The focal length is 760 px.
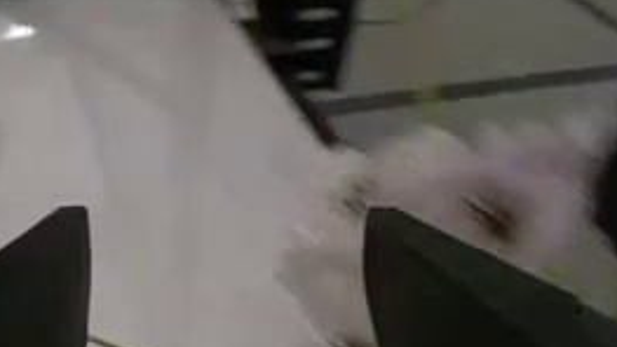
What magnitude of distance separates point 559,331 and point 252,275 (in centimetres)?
46.1

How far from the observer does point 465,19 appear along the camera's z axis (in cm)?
264.5

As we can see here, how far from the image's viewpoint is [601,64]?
2539mm

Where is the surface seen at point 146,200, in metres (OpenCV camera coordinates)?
(-0.122, 0.021, 0.563)

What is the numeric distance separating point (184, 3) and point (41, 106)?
9.02 inches

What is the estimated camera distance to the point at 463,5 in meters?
2.71

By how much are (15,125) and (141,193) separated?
5.23 inches

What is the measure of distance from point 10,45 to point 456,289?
26.89 inches

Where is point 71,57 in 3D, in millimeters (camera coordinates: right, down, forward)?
(-223, -109, 686)

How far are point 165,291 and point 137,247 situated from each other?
43 millimetres

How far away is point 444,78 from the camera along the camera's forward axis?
2.35 metres

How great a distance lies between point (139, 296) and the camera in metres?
0.50

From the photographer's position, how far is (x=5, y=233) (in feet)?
1.69

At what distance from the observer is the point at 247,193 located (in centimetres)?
58.8

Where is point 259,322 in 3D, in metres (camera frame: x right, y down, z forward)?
(-0.034, 0.096, 0.503)

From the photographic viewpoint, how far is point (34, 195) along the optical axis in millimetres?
546

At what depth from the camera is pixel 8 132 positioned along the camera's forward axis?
0.59 metres
